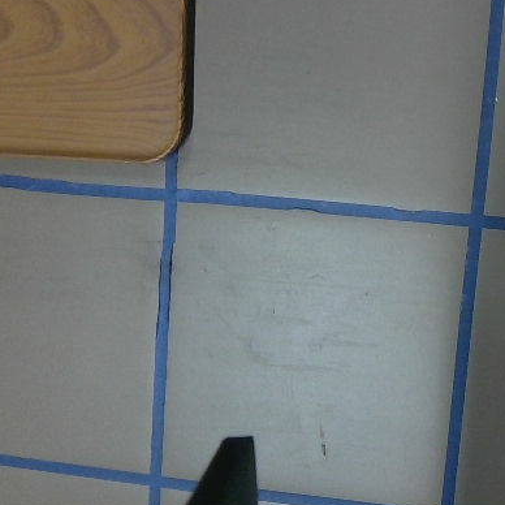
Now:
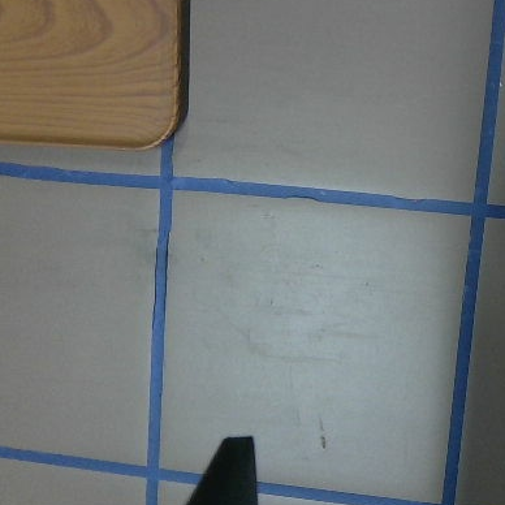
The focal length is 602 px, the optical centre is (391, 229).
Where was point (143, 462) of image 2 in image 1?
[146, 470]
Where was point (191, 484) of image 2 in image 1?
[194, 492]
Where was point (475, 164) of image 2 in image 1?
[472, 176]
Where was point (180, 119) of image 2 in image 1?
[184, 133]
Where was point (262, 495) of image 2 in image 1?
[263, 501]
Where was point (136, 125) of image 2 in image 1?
[141, 139]
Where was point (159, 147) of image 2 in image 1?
[163, 160]
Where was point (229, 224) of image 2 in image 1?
[232, 235]
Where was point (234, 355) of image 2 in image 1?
[237, 364]
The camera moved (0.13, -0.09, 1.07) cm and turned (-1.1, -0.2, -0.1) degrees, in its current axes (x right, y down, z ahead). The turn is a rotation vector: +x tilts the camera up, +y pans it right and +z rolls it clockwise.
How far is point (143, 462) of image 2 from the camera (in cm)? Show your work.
Same point in image 1: (146, 470)
Lens distortion: small
Corrected for the turn = (146, 470) rotated by (1.1, 0.2, 0.1) degrees = (150, 456)
Shift in x = 150 − 143 = 7 px, too small to triangulate
Depth by eye ≈ 49.0 cm
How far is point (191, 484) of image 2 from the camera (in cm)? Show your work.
Same point in image 1: (194, 492)
Lens distortion: small
Corrected for the turn = (194, 492) rotated by (1.1, 0.2, 0.1) degrees = (197, 478)
Shift in x = 197 − 191 = 6 px, too small to triangulate
Depth by eye ≈ 48.8 cm
